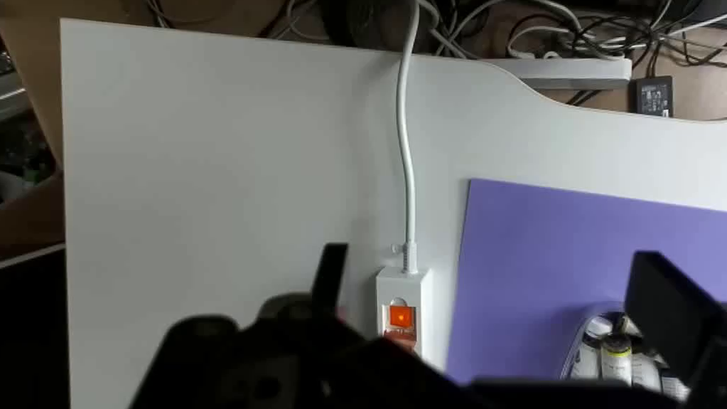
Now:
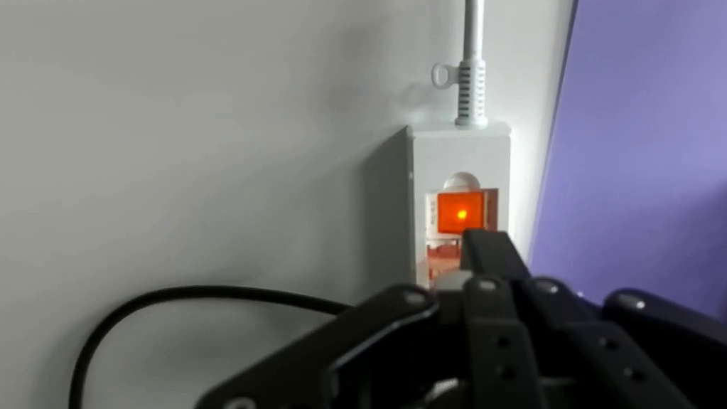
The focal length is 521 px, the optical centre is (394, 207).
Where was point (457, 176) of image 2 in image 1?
[397, 298]
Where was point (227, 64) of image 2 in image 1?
[301, 231]
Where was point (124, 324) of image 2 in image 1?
hidden
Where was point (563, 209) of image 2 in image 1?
[465, 317]
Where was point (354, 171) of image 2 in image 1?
[358, 286]
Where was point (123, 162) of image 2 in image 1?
[251, 272]
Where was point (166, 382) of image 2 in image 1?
hidden
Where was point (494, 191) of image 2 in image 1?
[414, 308]
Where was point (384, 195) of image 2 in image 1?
[373, 300]
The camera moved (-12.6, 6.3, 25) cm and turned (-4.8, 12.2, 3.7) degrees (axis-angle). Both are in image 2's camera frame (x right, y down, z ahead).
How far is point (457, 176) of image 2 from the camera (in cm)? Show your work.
Match in image 1: (397, 298)
Lens distortion: small
Corrected for the turn = (397, 298) rotated by (4.8, -12.2, -3.7) degrees = (290, 258)
Disparity in x = 290 - 457 = -167 px
Pixels from centre = 290 - 394 = -104 px
Depth = (focal length × move right - pixels from centre × move ahead) / disparity = (521 × (-12.6) - (-104) × 25) / (-167) = (-6564.6 - (-2600)) / (-167) = -3964.6 / (-167) = 23.7 cm
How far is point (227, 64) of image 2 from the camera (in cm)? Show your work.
Match in image 1: (301, 231)
Lens distortion: small
Corrected for the turn = (301, 231) rotated by (4.8, -12.2, -3.7) degrees = (181, 197)
Disparity in y = 197 - 64 = 133 px
Pixels from centre = 197 - 207 = -10 px
Depth = (focal length × move down - pixels from centre × move ahead) / disparity = (521 × 6.3 - (-10) × 25) / 133 = (3282.3 - (-250)) / 133 = 3532.3 / 133 = 26.6 cm
